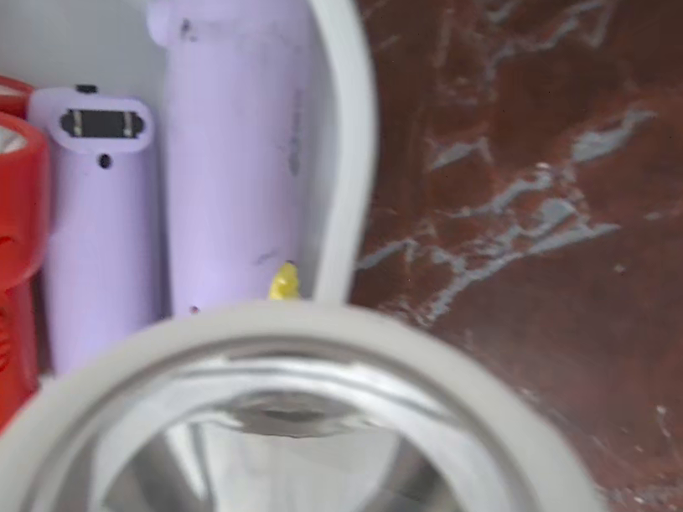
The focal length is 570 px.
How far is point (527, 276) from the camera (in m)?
0.160
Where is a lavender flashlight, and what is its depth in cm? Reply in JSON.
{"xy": [231, 21], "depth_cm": 12.9}
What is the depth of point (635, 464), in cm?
16.7
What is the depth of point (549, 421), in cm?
17.1
